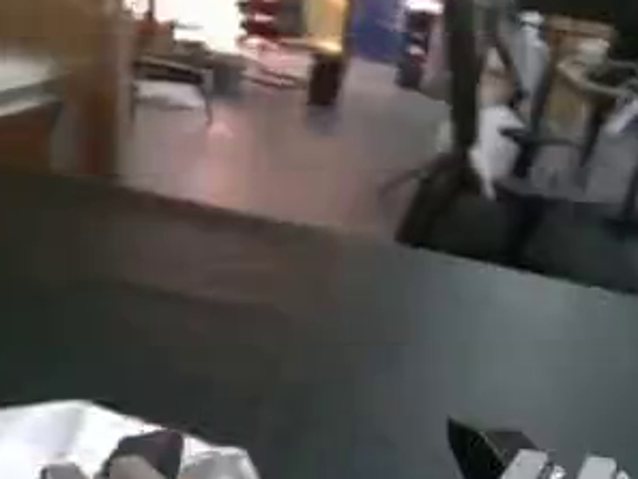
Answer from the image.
**Which lies at a shorter distance from the camera: the surface at (256,54) or the surface at (568,372)?**
the surface at (568,372)

**i need the depth for the surface at (355,336)**
Maybe 41.0 cm.

**Measure the straight-line distance from the black table at (497,349) to the surface at (13,357).**
Just about 27.0 cm.

